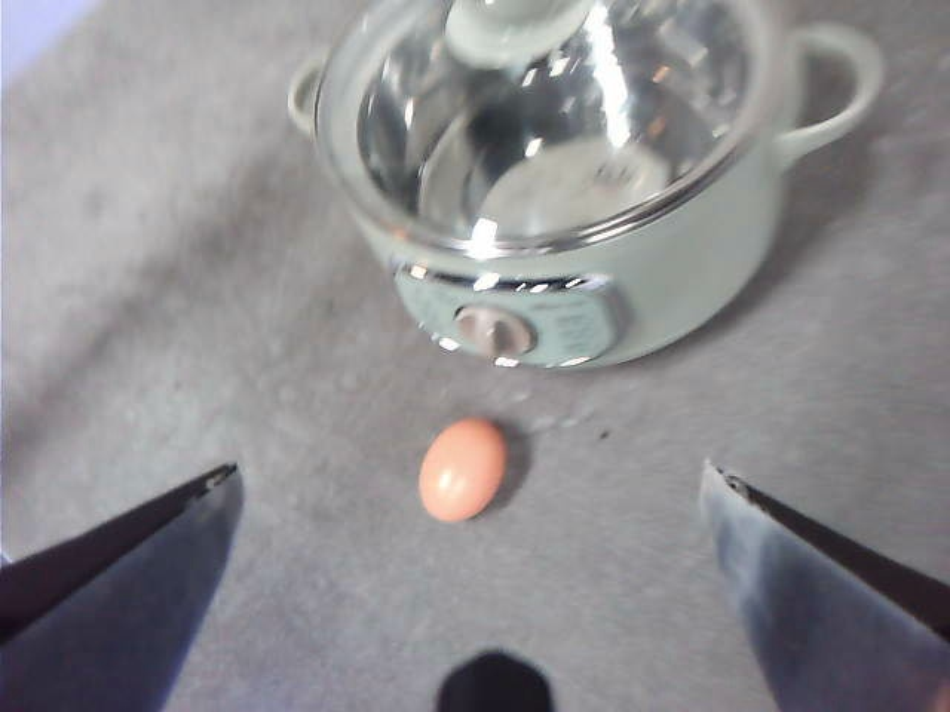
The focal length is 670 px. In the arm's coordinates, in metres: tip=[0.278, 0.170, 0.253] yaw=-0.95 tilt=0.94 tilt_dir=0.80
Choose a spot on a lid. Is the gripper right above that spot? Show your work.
Lid: pixel (490, 126)
Where the gripper would land: (595, 648)
Error right in the image ≈ -0.038 m
Error up in the image ≈ 0.308 m
Image right, in the arm's axes = (cos(yaw), sin(yaw)) = (cos(-0.95), sin(-0.95)) = (0.582, -0.813)
Image up, in the arm's axes = (-sin(yaw), cos(yaw)) = (0.813, 0.582)
Move = error right × image right + error up × image up = -0.038 × (0.582, -0.813) + 0.308 × (0.813, 0.582) = (0.228, 0.210) m
Goal = tip + move = (0.278, 0.170) + (0.228, 0.210) = (0.506, 0.380) m
Length of the move = √(0.228² + 0.210²) = 0.310 m
Lined up (within 0.02 m)? 0.310 ≥ 0.02, so no
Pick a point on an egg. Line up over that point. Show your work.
Egg: pixel (463, 463)
Where the gripper would land: (595, 648)
Error right in the image ≈ -0.059 m
Error up in the image ≈ 0.085 m
Image right, in the arm's axes = (cos(yaw), sin(yaw)) = (cos(-0.95), sin(-0.95)) = (0.582, -0.813)
Image up, in the arm's axes = (-sin(yaw), cos(yaw)) = (0.813, 0.582)
Move = error right × image right + error up × image up = -0.059 × (0.582, -0.813) + 0.085 × (0.813, 0.582) = (0.035, 0.097) m
Goal = tip + move = (0.278, 0.170) + (0.035, 0.097) = (0.313, 0.267) m
Length of the move = √(0.035² + 0.097²) = 0.103 m
Lined up to begin with (within 0.02 m)? 0.103 ≥ 0.02, so no
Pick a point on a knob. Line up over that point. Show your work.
Knob: pixel (493, 333)
Where the gripper would land: (595, 648)
Error right in the image ≈ -0.029 m
Error up in the image ≈ 0.125 m
Image right, in the arm's axes = (cos(yaw), sin(yaw)) = (cos(-0.95), sin(-0.95)) = (0.582, -0.813)
Image up, in the arm's axes = (-sin(yaw), cos(yaw)) = (0.813, 0.582)
Move = error right × image right + error up × image up = -0.029 × (0.582, -0.813) + 0.125 × (0.813, 0.582) = (0.085, 0.096) m
Goal = tip + move = (0.278, 0.170) + (0.085, 0.096) = (0.363, 0.266) m
Length of the move = √(0.085² + 0.096²) = 0.128 m
Lined up to begin with (within 0.02 m)? 0.128 ≥ 0.02, so no
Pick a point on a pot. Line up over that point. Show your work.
Pot: pixel (558, 169)
Where the gripper would land: (595, 648)
Error right in the image ≈ 0.002 m
Error up in the image ≈ 0.291 m
Image right, in the arm's axes = (cos(yaw), sin(yaw)) = (cos(-0.95), sin(-0.95)) = (0.582, -0.813)
Image up, in the arm's axes = (-sin(yaw), cos(yaw)) = (0.813, 0.582)
Move = error right × image right + error up × image up = 0.002 × (0.582, -0.813) + 0.291 × (0.813, 0.582) = (0.238, 0.168) m
Goal = tip + move = (0.278, 0.170) + (0.238, 0.168) = (0.516, 0.338) m
Length of the move = √(0.238² + 0.168²) = 0.291 m
Lined up to begin with (within 0.02 m)? 0.291 ≥ 0.02, so no
